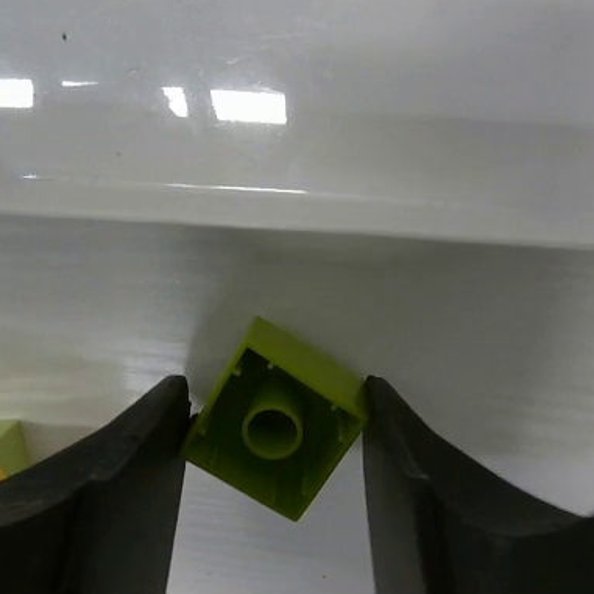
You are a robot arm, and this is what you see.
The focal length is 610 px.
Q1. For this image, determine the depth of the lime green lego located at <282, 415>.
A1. 143mm.

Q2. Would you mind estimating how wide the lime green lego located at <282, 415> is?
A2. 32mm.

